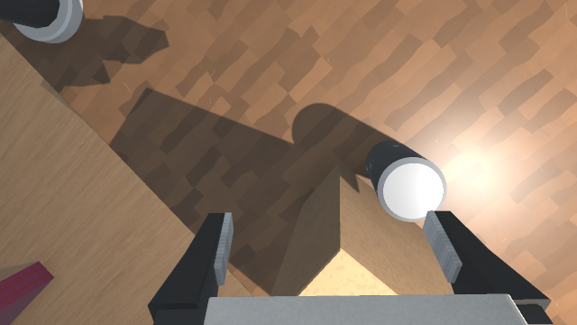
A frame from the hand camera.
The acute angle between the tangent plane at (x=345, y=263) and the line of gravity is 90°.
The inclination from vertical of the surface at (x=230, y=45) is 90°.
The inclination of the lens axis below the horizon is 77°.
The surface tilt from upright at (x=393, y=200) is 90°.
